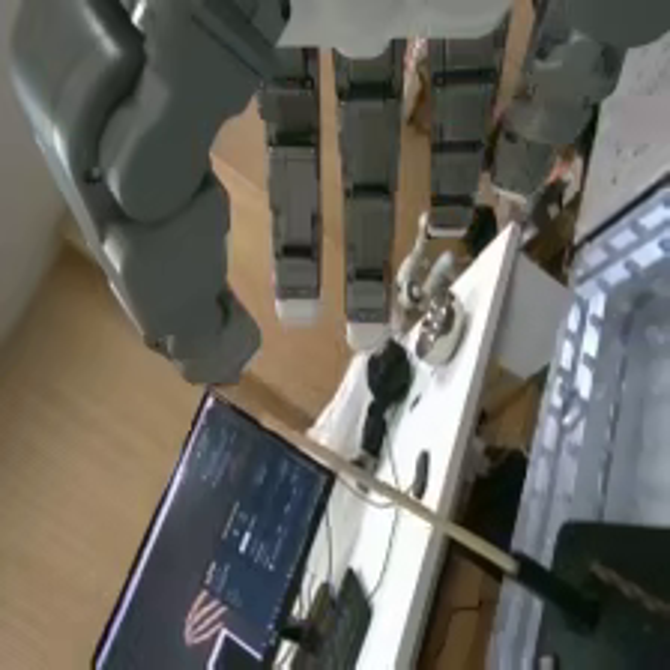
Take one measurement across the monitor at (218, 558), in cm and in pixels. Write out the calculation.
Real size ≈ 32.6 cm
Edge pixels: (151, 530), (296, 592)
Size in pixels = sqrt((296 - 151)^2 + (592 - 530)^2) = 158 px
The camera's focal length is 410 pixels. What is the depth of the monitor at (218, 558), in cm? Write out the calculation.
Distance from the camera = focal length * real size / size in pixels = 410 * 32.6 / 158 = 84.6 cm
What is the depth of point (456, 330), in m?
0.722
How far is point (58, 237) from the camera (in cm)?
259.9
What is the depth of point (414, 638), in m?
0.522
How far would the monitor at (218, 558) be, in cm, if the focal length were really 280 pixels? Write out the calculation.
Distance from the camera = focal length * real size / size in pixels = 280 * 32.6 / 158 = 57.8 cm
